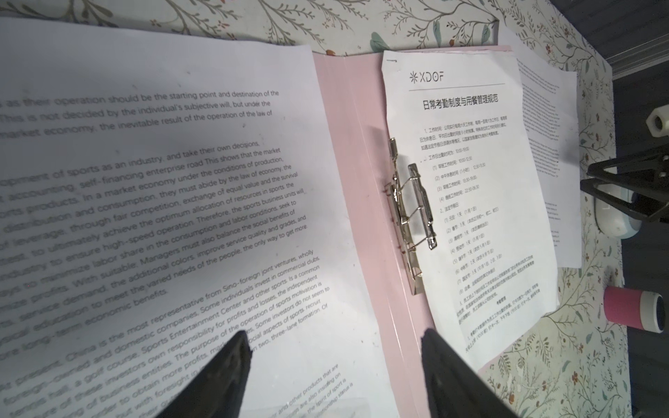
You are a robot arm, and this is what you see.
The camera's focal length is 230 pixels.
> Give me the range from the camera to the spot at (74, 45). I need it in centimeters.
11.7 cm
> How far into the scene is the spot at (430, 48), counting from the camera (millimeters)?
240 mm
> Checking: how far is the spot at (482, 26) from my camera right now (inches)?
11.5 in
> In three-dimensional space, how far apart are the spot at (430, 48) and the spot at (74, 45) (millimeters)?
270 mm
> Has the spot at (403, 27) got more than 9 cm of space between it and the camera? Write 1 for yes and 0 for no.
1
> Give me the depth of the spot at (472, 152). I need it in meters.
0.248 m
